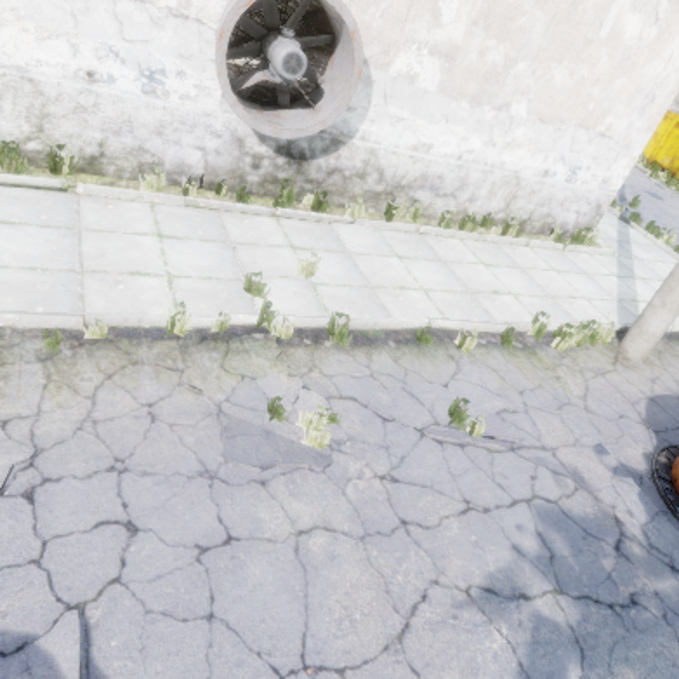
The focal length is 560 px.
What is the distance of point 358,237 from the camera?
388 inches

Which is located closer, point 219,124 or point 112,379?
point 112,379

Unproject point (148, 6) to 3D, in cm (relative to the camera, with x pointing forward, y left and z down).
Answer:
(759, 258, -455)

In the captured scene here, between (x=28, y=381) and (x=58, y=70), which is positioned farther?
(x=58, y=70)

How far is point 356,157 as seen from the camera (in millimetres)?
10131

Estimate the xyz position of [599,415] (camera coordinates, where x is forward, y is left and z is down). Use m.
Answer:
(7.68, -3.71, 1.07)

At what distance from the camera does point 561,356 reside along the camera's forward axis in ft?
28.5

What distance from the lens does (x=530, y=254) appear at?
1188 centimetres

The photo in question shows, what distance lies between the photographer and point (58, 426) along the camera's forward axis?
5.08 m

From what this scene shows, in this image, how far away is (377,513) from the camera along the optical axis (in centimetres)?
530

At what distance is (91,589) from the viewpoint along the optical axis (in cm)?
411

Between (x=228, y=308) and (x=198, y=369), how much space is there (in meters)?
1.32

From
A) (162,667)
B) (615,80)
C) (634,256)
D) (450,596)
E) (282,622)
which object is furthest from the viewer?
(634,256)

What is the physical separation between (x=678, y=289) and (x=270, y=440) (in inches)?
278

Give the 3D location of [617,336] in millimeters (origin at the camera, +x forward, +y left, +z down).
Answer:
(9928, -5154, -74)

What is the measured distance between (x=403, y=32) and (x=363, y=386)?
20.0 feet

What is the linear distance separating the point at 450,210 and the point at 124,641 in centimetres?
993

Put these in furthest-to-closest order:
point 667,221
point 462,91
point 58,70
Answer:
point 667,221 > point 462,91 > point 58,70

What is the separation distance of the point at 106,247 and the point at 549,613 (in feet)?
21.6

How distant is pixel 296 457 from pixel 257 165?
5.97 metres

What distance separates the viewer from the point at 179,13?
7.76 metres

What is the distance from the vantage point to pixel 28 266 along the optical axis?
6663mm

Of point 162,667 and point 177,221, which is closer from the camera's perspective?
point 162,667
